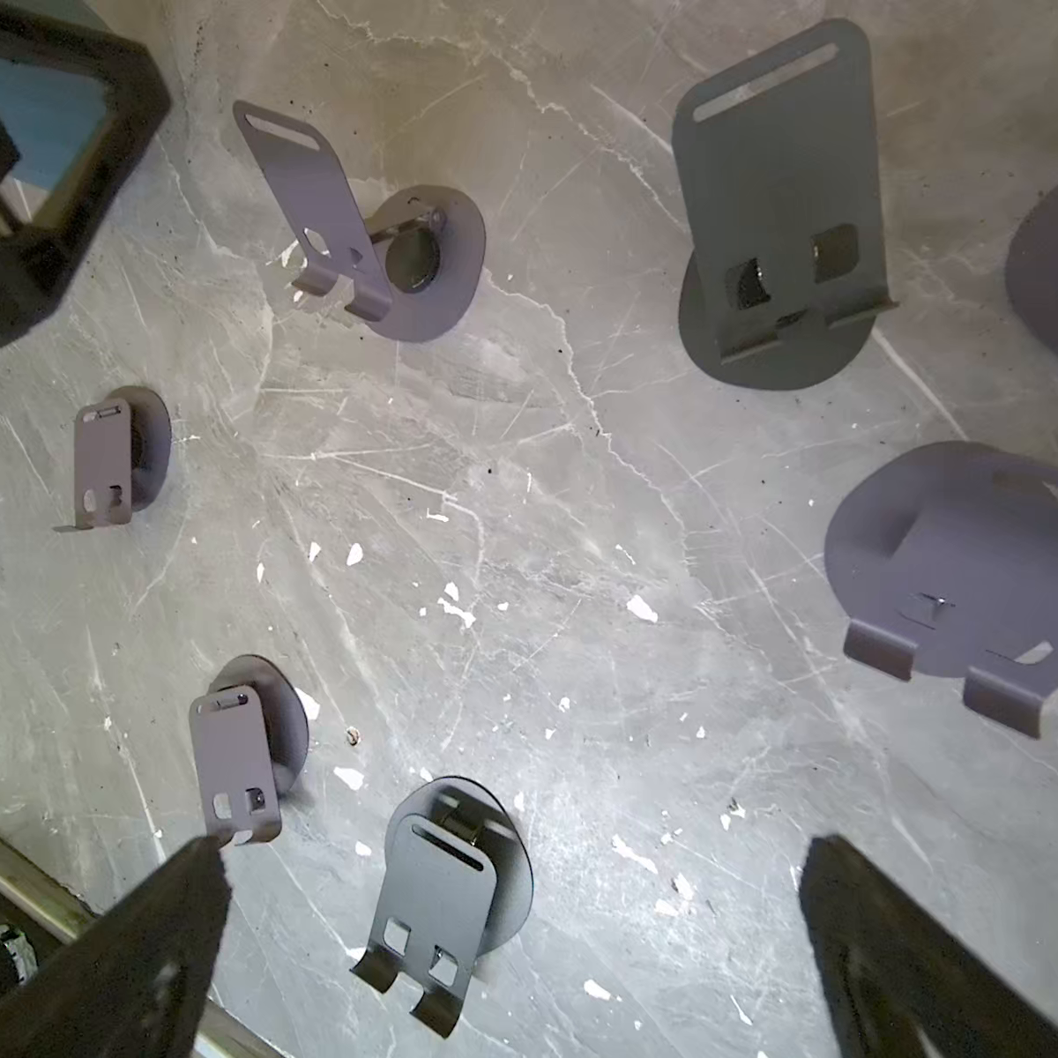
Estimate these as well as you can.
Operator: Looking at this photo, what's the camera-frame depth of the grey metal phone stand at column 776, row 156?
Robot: 7.6 inches
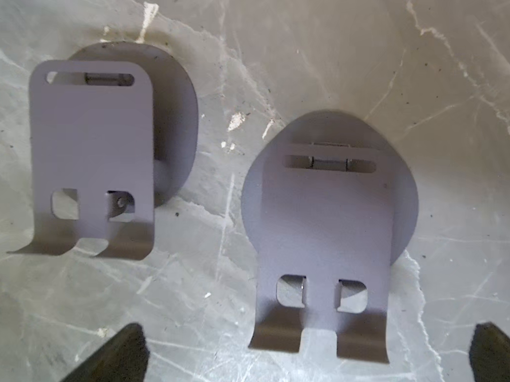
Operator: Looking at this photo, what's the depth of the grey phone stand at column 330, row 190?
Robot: 5.8 inches
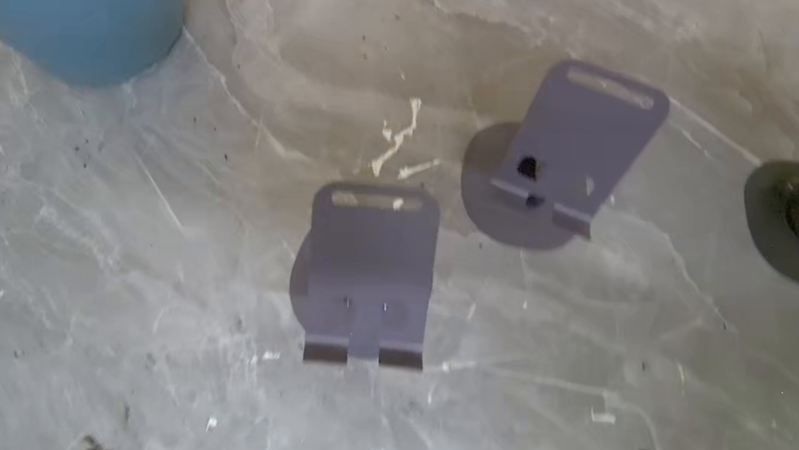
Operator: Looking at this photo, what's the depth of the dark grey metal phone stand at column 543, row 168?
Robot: 11.0 inches
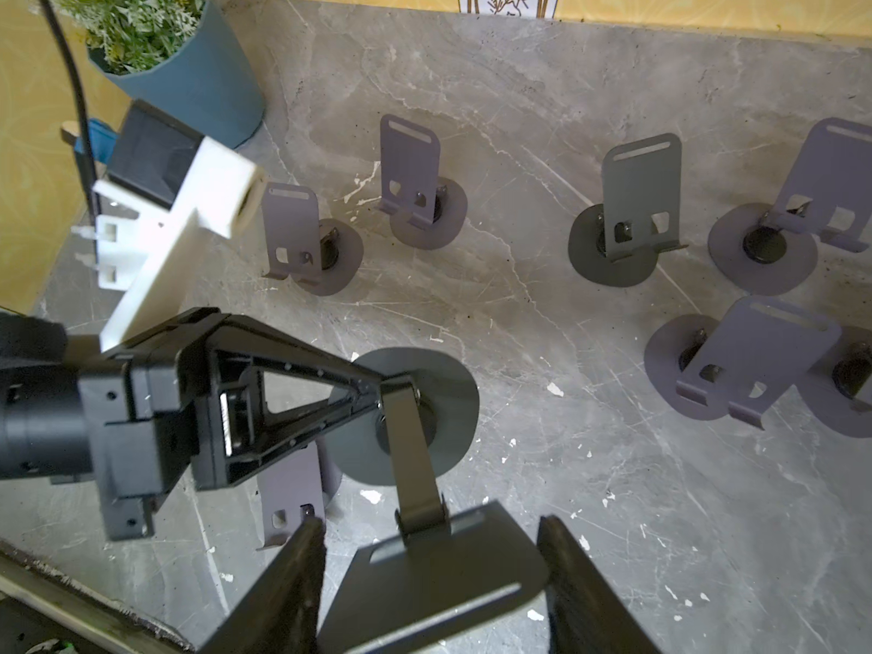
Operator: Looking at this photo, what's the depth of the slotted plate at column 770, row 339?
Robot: 9.7 inches
